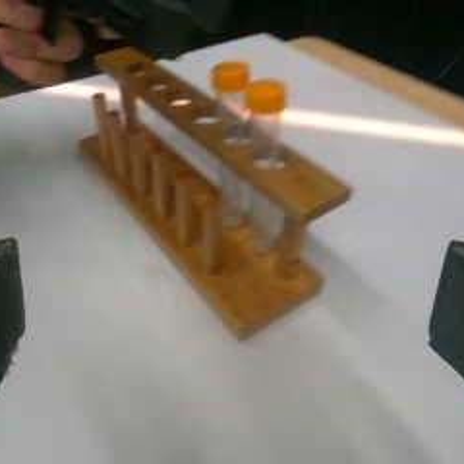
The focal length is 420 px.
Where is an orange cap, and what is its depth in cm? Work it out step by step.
Position in the image: (263, 91)
Edges: (248, 96), (285, 96)
Size in pixels = 285 - 248 = 37 px
Physical size ≈ 1.8 cm
Distance from the camera = focal length × physical size / size in pixels = 420 × 1.8 / 37 = 20.4 cm
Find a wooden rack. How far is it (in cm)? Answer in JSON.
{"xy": [254, 285], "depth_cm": 26.0}
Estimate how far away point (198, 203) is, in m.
0.318
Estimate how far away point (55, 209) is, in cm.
33.9
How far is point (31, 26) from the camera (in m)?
0.230
